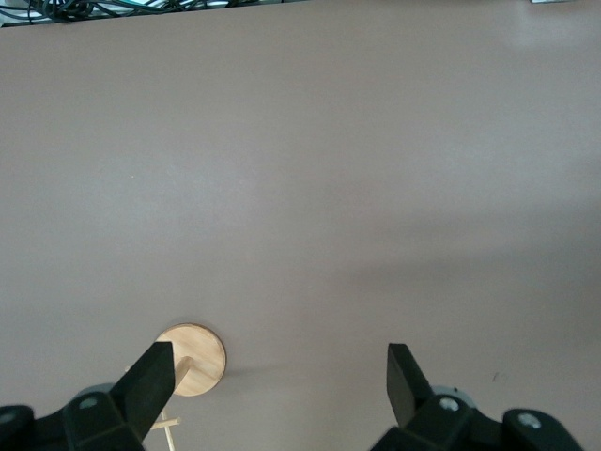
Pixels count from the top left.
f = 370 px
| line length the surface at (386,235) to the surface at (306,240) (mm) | 139 |
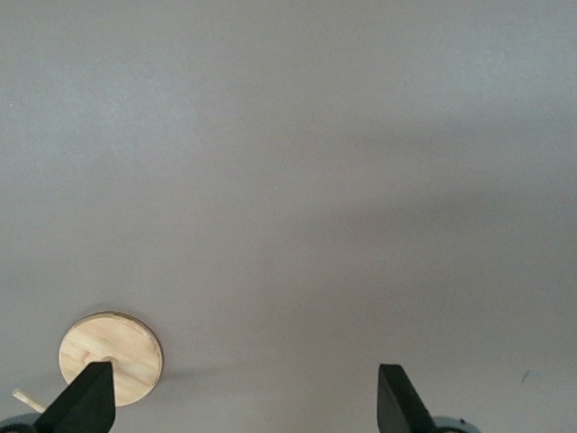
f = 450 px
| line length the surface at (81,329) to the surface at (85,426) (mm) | 485 |
